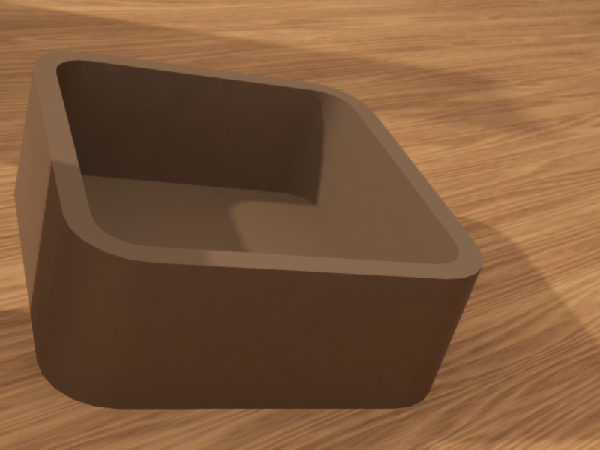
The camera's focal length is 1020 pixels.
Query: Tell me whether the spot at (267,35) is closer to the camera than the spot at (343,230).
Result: no
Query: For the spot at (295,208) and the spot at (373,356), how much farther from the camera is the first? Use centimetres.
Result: ~9.9cm
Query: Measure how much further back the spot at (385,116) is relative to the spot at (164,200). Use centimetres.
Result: ~13.5cm
